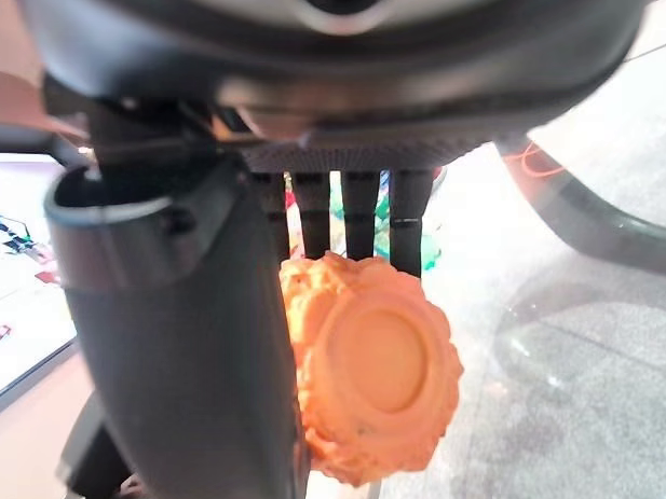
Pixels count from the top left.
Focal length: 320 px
Input: Does point (489, 495) sit beyond the 90 centimeters mark from the camera?
Output: no
Input: Does point (439, 400) sit beyond the 3.7 centimeters mark from the camera?
Output: yes
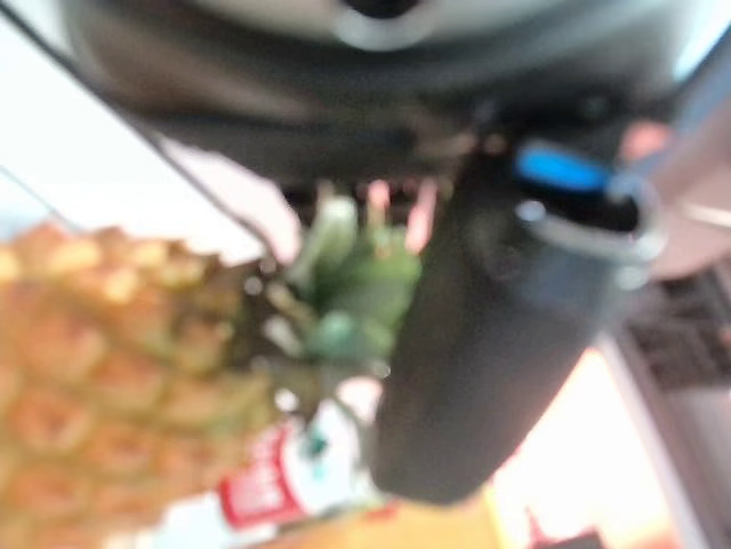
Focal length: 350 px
Input: Does point (396, 249) sit beyond the 5 centimeters mark from the camera?
Output: yes
Input: Does point (254, 159) sit beyond the 10 centimeters mark from the camera?
Output: no
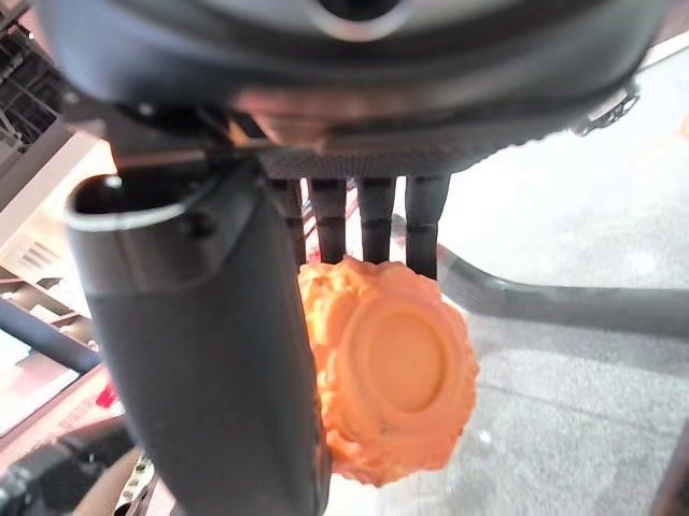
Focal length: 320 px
Input: Does point (455, 501) sit beyond the 90 centimeters mark from the camera?
Output: no
Input: Does point (656, 18) sit beyond the 8 centimeters mark from the camera?
Output: no
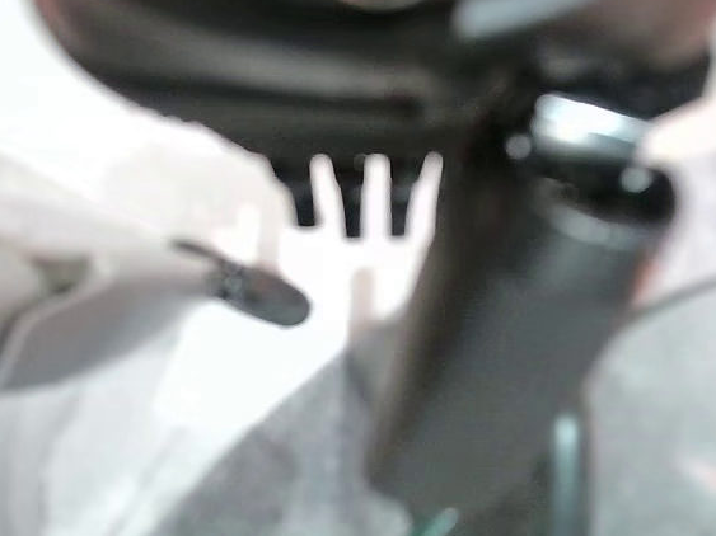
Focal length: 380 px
Input: Does point (399, 379) sit beyond the 4 centimeters mark from the camera?
Output: yes
Input: Does point (211, 462) sit beyond the 70 centimeters mark from the camera?
Output: no
